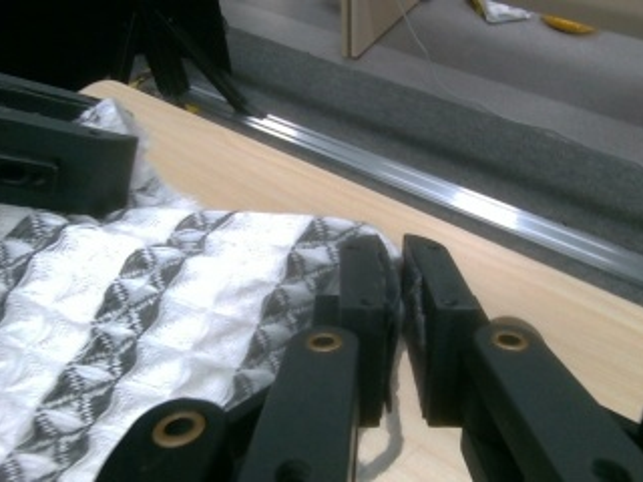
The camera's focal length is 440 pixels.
Between the cloth seen at (125,302) and the metal rail seen at (485,205), the one closer to the camera is the cloth.
Measured from the camera, the point at (631,61) is one hundred fifty-seven centimetres away.
In camera coordinates, the point at (529,324) has a depth of thirty-three centimetres.
The distance from the camera to the point at (73,284) is ten centimetres.
